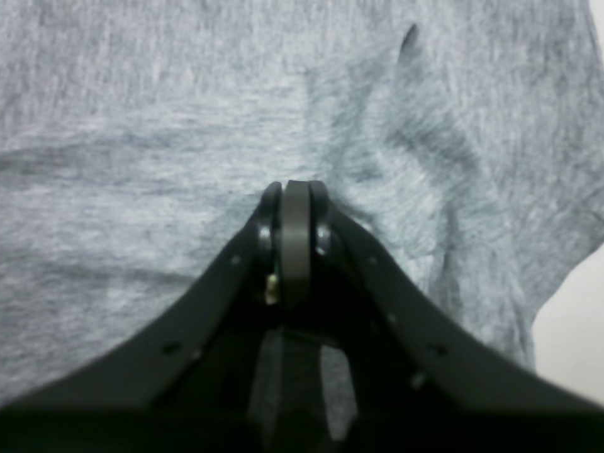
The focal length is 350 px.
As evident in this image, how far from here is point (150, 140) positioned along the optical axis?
4.99 inches

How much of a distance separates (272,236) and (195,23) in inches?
3.45

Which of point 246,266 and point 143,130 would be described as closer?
point 246,266

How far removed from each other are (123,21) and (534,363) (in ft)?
0.616

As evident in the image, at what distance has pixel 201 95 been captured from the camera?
0.128 m

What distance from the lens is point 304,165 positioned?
4.65 inches

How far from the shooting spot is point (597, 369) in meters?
0.111

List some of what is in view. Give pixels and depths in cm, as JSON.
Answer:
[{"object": "cloth", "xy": [78, 126], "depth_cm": 12.4}]

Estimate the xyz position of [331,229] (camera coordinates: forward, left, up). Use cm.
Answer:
(9.5, -0.8, -0.1)

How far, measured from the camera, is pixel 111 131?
125 mm

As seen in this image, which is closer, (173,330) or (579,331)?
(173,330)

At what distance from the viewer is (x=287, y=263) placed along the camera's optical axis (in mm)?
93

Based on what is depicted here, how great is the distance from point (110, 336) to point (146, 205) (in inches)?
1.84

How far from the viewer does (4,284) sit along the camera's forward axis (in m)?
0.122

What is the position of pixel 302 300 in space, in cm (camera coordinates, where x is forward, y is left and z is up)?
(9.6, 0.0, -2.1)

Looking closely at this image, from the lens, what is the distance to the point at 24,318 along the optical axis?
0.123 metres

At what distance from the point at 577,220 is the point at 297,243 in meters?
0.101

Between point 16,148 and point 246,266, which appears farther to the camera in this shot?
point 16,148
